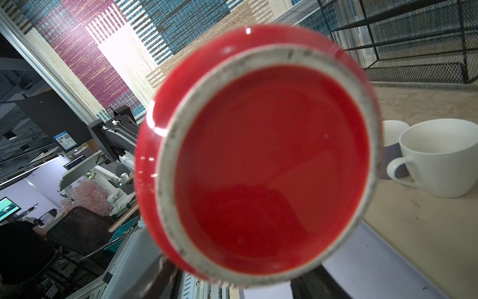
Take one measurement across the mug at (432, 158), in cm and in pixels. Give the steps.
Actual span ≈ 11.7 cm
Edges: (432, 120), (432, 194)
Apparent span = 194 − 120 = 74 px
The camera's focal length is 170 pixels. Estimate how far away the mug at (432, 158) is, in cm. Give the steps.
Depth = focal length × actual span / apparent span = 170 × 11.7 / 74 = 26.9 cm
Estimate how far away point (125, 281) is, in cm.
57.2
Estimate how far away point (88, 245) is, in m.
1.487
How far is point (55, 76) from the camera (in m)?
0.610
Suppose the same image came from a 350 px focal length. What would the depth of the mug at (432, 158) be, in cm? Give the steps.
Depth = focal length × actual span / apparent span = 350 × 11.7 / 74 = 55.3 cm
